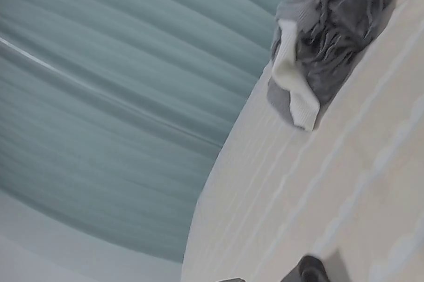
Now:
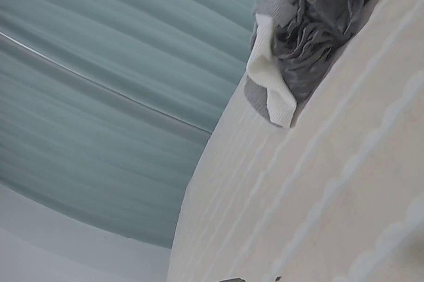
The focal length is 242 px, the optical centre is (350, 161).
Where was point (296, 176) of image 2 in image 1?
[323, 173]
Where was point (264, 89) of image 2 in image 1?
[287, 93]
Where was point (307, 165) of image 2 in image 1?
[335, 161]
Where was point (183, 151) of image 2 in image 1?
[193, 163]
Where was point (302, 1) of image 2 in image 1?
[324, 7]
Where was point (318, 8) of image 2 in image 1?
[340, 14]
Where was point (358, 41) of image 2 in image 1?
[379, 45]
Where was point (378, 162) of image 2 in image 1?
[411, 151]
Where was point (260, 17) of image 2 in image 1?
[284, 22]
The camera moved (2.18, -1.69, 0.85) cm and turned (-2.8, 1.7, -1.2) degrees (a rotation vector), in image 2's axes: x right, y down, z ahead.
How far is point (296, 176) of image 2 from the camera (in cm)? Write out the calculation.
Match in image 1: (323, 173)
Lens distortion: small
Corrected for the turn = (323, 173) rotated by (2.8, -1.7, 1.2) degrees = (316, 161)
Shift in x = 316 - 296 = 20 px
Pixels from centre = 316 - 350 = -34 px
Depth = (focal length × move right - pixels from centre × move ahead) / shift = (242 × 2.18 - (-34) × 0.85) / 20 = (527.56 - (-28.9)) / 20 = 556.46 / 20 = 27.8 cm
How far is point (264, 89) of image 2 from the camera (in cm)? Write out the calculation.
Match in image 1: (287, 93)
Lens distortion: too large to triangulate
Estimated depth ≈ 32.6 cm
